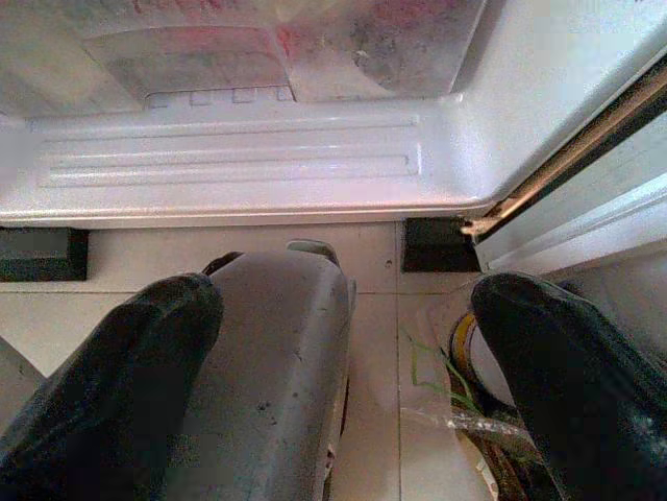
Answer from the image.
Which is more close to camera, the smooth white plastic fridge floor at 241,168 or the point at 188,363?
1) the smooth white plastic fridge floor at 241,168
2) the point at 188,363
2
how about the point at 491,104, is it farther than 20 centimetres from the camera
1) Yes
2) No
1
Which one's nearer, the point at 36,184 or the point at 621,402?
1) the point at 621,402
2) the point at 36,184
1
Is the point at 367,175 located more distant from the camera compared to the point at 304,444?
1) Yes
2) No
1
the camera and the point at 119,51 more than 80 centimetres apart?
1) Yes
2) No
2
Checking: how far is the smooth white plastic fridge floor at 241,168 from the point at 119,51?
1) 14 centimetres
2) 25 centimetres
1
